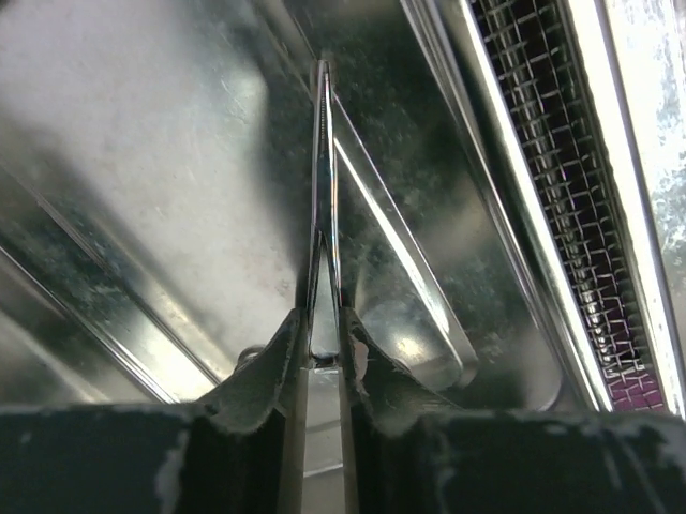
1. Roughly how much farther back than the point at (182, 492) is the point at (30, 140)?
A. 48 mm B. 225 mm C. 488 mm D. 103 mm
D. 103 mm
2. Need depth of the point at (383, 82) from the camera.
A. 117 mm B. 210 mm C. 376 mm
A. 117 mm
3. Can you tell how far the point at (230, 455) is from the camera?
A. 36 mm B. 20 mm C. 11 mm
A. 36 mm
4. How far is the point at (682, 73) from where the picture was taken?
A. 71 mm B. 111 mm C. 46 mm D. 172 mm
B. 111 mm
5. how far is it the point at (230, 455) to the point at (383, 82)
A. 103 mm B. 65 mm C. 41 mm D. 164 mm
A. 103 mm
